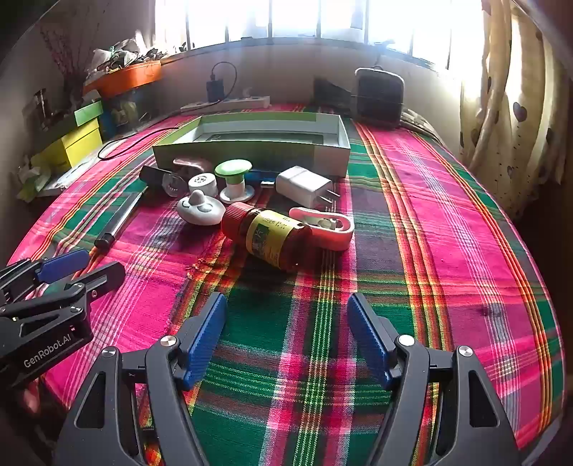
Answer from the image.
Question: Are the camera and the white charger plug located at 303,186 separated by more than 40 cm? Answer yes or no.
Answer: no

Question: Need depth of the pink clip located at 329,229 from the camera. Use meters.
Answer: 0.16

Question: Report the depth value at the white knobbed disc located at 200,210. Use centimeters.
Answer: 16

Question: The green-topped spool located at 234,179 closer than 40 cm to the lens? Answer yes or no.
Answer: yes

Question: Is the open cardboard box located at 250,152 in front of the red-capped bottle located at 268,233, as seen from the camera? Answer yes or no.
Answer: no

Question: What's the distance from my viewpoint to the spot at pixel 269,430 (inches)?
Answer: 3

